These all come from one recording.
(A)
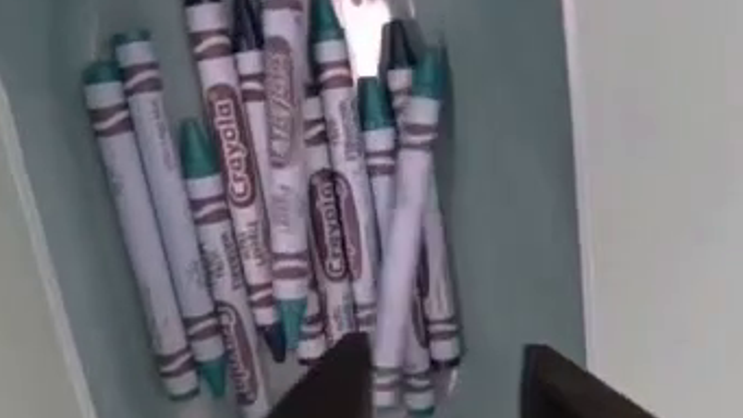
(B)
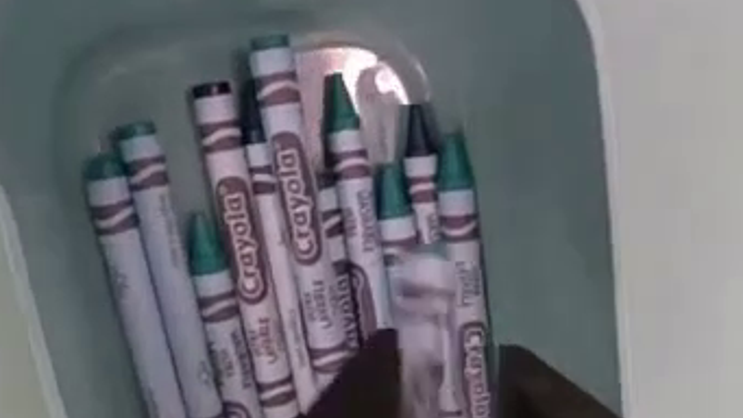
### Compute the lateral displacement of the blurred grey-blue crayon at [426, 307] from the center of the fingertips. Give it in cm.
0.2 cm left

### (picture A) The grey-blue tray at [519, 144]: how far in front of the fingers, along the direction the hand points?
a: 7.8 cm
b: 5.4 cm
b: 5.4 cm

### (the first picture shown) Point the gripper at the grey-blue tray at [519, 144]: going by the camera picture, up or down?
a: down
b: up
b: up

